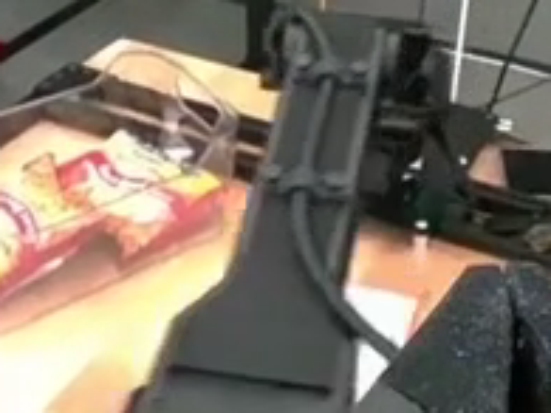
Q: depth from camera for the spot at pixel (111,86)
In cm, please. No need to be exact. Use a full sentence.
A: Seen from the camera, the spot at pixel (111,86) lies at a depth of 97 centimetres.
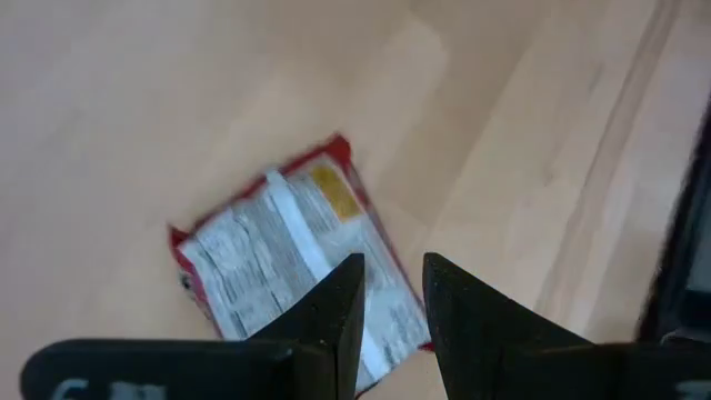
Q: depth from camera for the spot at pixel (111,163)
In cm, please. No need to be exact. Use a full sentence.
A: Seen from the camera, the spot at pixel (111,163) lies at a depth of 20 centimetres.
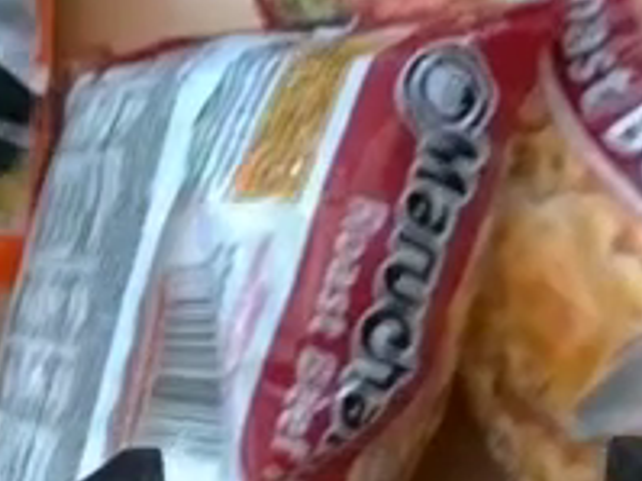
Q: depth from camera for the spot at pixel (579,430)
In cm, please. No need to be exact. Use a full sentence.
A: Seen from the camera, the spot at pixel (579,430) lies at a depth of 15 centimetres.
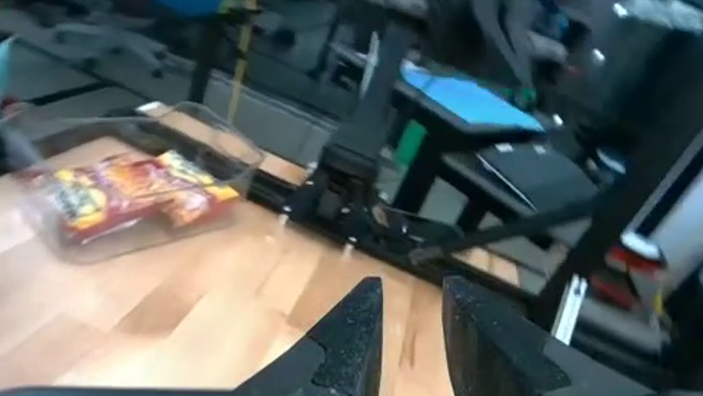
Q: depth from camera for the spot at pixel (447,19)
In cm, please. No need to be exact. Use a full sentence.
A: Seen from the camera, the spot at pixel (447,19) lies at a depth of 31 centimetres.
